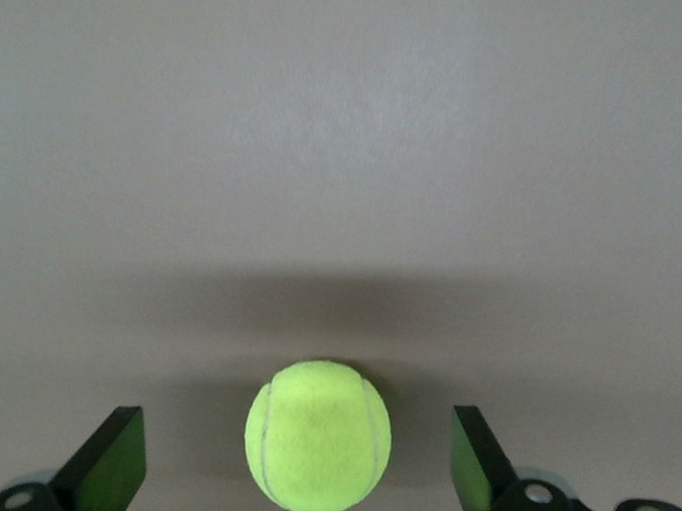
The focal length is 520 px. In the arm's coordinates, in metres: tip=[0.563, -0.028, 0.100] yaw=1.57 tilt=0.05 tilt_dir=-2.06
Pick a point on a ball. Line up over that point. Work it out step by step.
Ball: pixel (318, 437)
Where the gripper would land: (320, 326)
Error right in the image ~ 0.002 m
Error up in the image ~ -0.032 m
Image right, in the arm's axes = (cos(yaw), sin(yaw)) = (cos(1.57), sin(1.57)) = (0.001, 1.000)
Image up, in the arm's axes = (-sin(yaw), cos(yaw)) = (-1.000, 0.001)
Move = error right * image right + error up * image up = 0.002 * (0.001, 1.000) + (-0.032) * (-1.000, 0.001) = (0.032, 0.002) m
Goal = tip + move = (0.563, -0.028) + (0.032, 0.002) = (0.595, -0.026) m
Distance to move = sqrt(0.032**2 + 0.002**2) = 0.032 m
Already lined up (within 0.02 m)? 0.032 >= 0.02, so no
